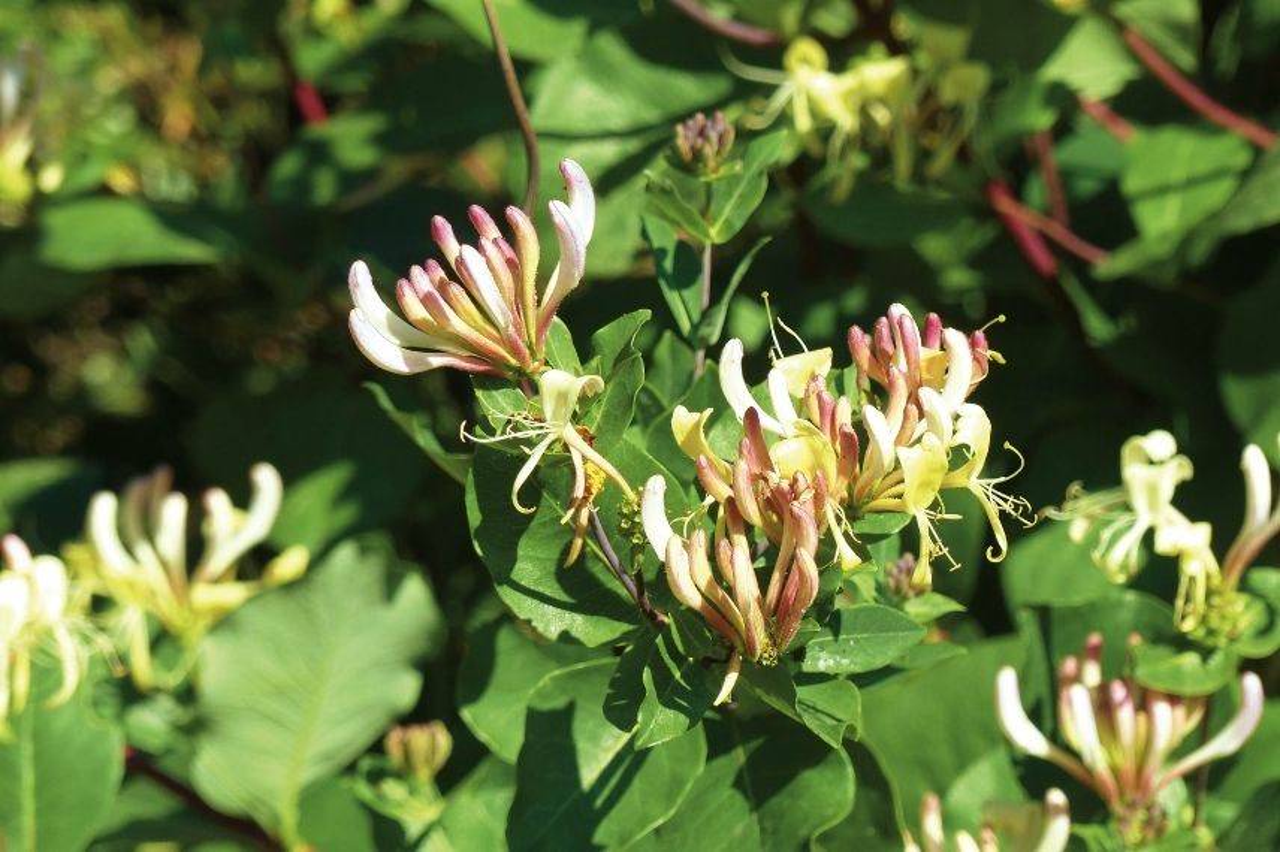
How far do you reckon the thin twig at (195, 800) is from the green leaf at (308, 682)? Report lengths in meters. Round it. around 0.04 m
How far do you reckon pixel (975, 719) is from the white honeysuckle flower at (1125, 733)? Report lengths in meters. Round it. around 0.07 m
How far do you reckon pixel (1234, 142) is from pixel (821, 100)? Report lengths in meters. Round it. around 0.12 m
What depth does the camera see the green leaf at (308, 682) at? Report lengths in meters. Round it. around 0.56 m
